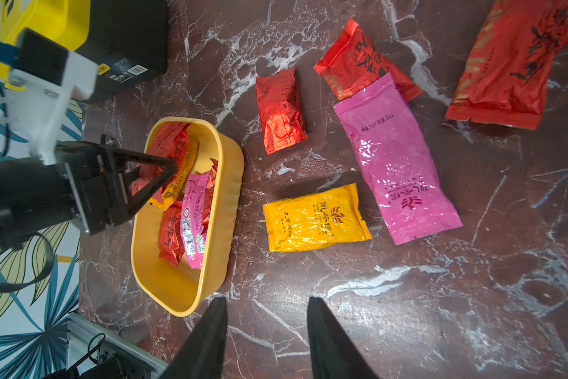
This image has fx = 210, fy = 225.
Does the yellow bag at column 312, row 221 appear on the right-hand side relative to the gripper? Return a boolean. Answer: true
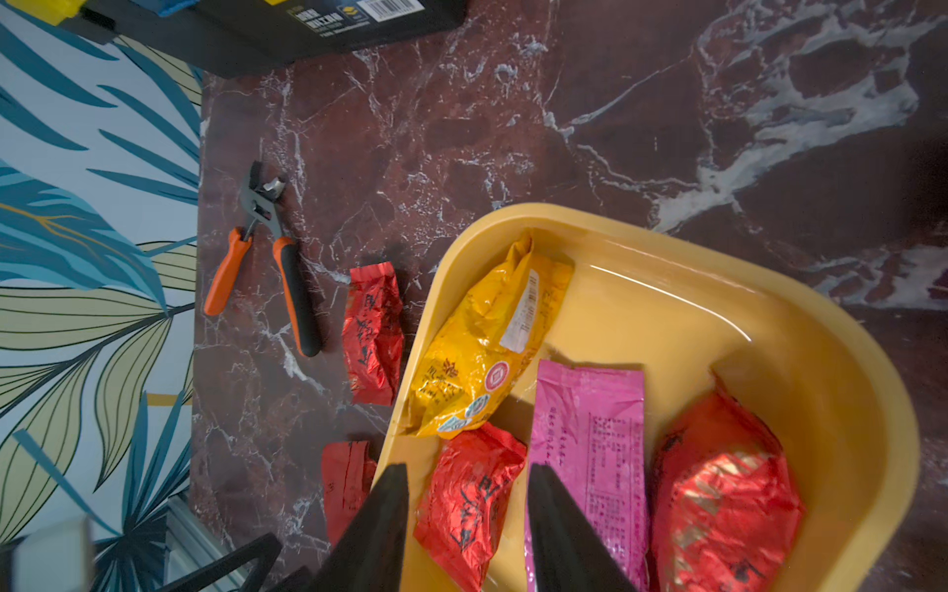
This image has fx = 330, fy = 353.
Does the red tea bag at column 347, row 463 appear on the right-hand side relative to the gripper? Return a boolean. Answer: false
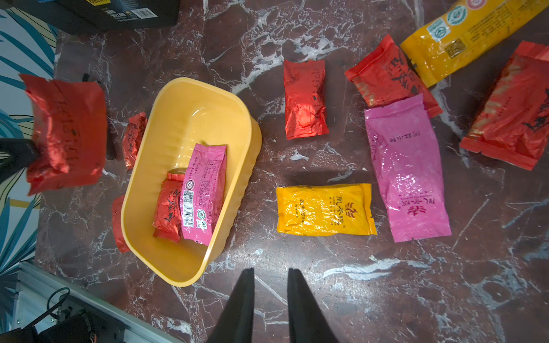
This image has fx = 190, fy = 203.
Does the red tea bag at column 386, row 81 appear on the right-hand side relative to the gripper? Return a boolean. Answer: true
